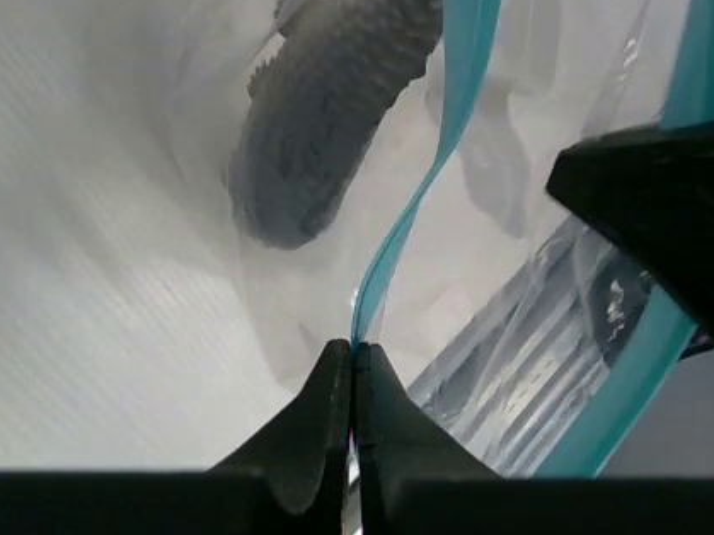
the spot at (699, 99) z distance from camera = 12.9 cm
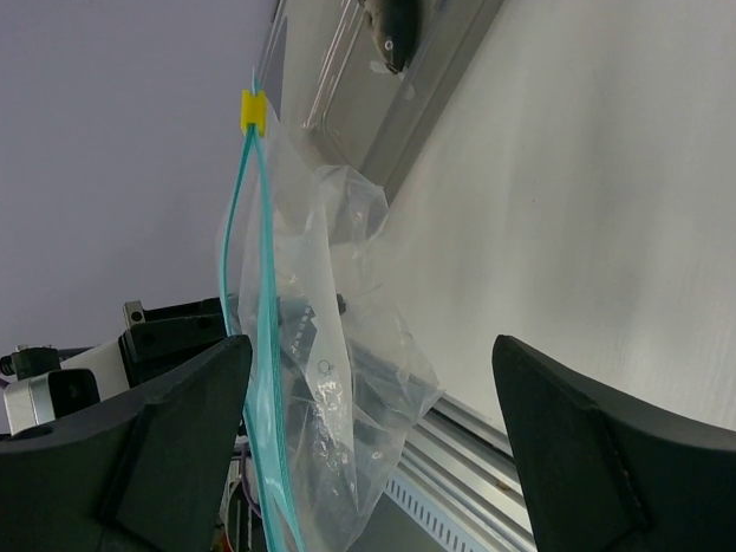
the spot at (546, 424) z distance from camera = 10.2 cm
